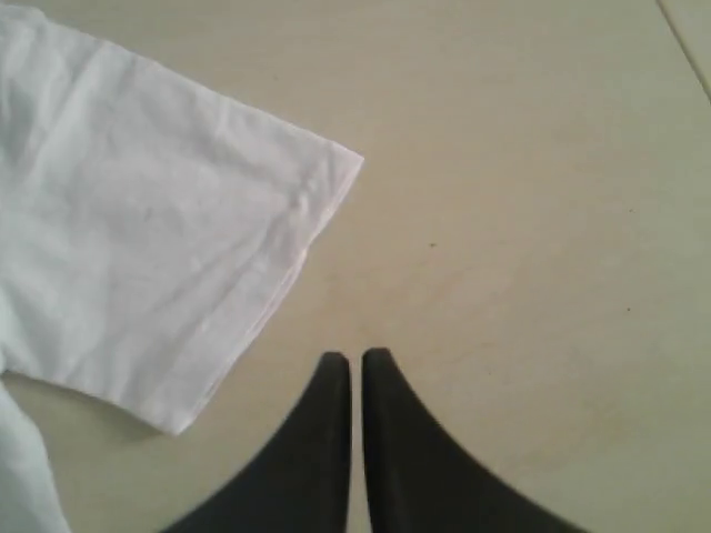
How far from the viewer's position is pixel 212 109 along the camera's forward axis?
30.4 cm

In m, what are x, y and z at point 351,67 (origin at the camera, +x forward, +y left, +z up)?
(0.321, 0.002, 0.103)

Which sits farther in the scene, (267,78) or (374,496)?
(267,78)

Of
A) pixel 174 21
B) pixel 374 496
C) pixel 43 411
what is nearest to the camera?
pixel 374 496

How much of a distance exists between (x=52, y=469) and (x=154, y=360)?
2.37 inches

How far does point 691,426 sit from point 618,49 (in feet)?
0.719

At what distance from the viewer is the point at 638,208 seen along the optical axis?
0.300m

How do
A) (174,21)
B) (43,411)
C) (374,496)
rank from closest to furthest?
(374,496), (43,411), (174,21)

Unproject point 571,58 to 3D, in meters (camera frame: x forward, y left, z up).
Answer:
(0.333, -0.131, 0.112)

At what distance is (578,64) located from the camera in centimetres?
33.1

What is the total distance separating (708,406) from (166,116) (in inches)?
12.38

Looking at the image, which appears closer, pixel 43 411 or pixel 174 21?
pixel 43 411

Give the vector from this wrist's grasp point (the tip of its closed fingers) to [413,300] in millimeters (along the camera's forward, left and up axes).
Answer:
(155, -31, 3)

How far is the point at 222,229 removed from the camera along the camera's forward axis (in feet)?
0.919

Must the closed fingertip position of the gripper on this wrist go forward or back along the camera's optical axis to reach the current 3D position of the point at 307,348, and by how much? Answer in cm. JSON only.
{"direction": "forward", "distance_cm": 14.2}

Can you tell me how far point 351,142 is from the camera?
30.4 cm

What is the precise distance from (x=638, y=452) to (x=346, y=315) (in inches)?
5.95

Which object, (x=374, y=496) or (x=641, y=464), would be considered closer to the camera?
(x=374, y=496)

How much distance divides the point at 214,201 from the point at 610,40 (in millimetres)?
258

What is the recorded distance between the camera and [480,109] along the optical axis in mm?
316

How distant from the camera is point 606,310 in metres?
0.280

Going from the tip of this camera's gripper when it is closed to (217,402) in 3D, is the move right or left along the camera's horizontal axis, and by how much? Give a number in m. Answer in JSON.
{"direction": "left", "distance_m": 0.062}

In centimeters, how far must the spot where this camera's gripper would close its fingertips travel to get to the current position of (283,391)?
14.4

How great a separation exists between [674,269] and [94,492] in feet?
0.981

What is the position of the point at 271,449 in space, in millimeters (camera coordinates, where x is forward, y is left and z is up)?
(77, 12, -29)

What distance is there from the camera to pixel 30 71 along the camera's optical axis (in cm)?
30.9

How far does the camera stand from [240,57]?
320 millimetres
